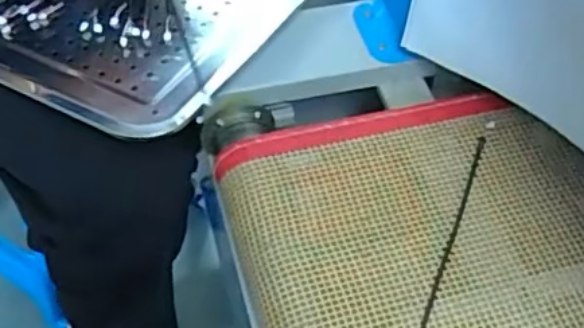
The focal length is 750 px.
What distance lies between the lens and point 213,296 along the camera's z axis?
115.0 cm

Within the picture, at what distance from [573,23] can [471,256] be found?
0.181 meters

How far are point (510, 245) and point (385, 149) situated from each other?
12.0 centimetres

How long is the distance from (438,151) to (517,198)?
0.071 metres

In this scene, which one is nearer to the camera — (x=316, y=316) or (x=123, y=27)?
(x=316, y=316)

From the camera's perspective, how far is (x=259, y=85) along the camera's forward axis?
634 millimetres

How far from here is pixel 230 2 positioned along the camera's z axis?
0.697 m

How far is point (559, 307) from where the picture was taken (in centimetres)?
54.2

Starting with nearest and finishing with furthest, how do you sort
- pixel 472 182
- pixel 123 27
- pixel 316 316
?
1. pixel 316 316
2. pixel 472 182
3. pixel 123 27

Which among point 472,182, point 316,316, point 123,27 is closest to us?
point 316,316

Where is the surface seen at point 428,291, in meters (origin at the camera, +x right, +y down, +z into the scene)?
(0.097, 0.090, 0.538)

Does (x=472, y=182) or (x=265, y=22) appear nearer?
(x=472, y=182)

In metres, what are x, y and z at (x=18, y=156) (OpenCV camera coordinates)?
(-0.252, -0.007, 0.693)

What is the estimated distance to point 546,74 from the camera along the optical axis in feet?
1.804

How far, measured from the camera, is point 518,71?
573 millimetres

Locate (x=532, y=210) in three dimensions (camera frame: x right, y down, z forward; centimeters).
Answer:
(18.6, 3.6, 58.5)

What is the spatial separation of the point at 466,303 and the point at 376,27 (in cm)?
26.3

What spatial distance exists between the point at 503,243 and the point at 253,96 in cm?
23.4

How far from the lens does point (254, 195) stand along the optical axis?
57.7 centimetres

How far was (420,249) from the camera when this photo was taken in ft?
1.831

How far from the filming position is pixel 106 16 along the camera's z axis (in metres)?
0.672

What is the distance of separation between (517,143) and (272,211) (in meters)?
0.212

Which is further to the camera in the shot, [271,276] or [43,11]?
[43,11]
